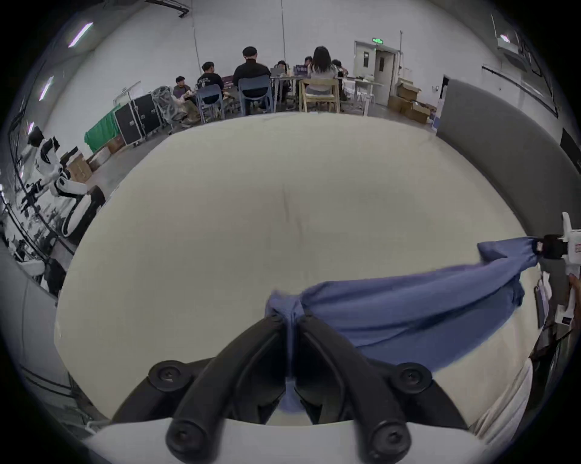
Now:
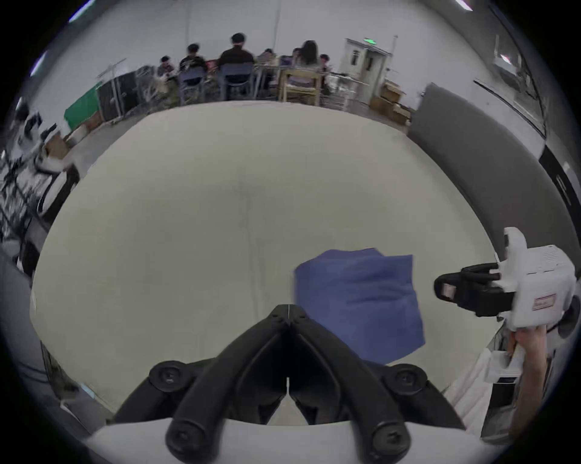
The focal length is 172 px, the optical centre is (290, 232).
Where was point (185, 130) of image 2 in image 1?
[210, 148]
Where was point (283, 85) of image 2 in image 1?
[302, 94]
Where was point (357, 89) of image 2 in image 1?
[374, 91]
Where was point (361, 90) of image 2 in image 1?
[377, 92]
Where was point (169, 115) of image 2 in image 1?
[190, 134]
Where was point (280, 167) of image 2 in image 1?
[322, 185]
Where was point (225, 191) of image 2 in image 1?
[265, 217]
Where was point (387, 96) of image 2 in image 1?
[404, 95]
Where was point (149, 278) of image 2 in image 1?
[183, 324]
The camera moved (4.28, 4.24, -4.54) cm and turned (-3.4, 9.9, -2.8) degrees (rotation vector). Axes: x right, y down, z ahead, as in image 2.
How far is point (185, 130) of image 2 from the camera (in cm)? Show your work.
Same point in image 1: (210, 148)
Lens distortion: too large to triangulate
Depth ≈ 58.2 cm
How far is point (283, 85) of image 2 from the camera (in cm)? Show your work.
Same point in image 1: (302, 94)
Lens distortion: too large to triangulate
Depth ≈ 198.9 cm
